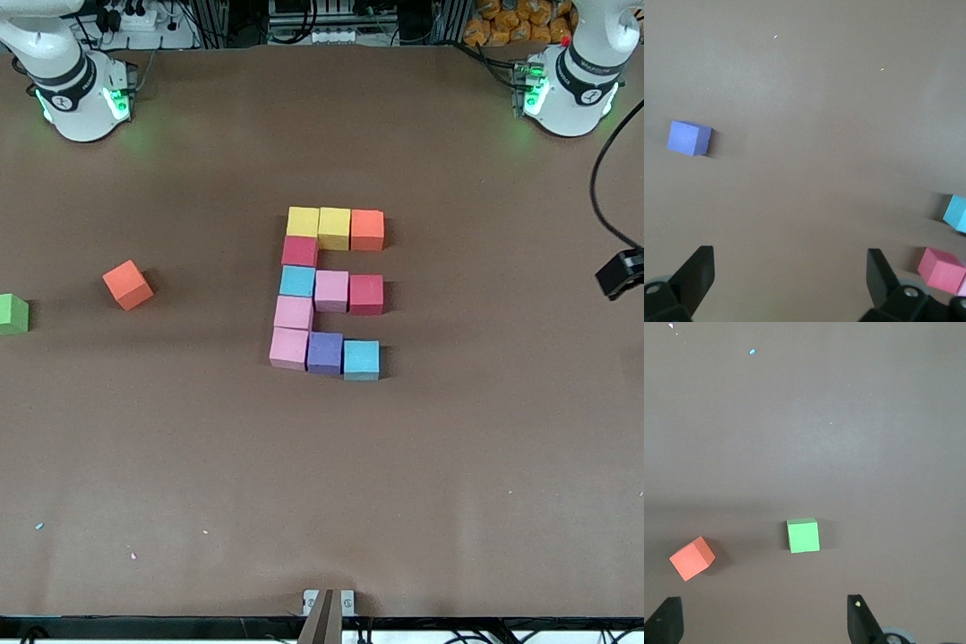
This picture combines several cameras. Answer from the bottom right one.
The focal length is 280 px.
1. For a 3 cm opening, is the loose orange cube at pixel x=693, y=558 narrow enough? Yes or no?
no
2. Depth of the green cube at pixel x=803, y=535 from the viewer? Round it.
57 cm
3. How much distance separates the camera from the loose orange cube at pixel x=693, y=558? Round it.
58 cm
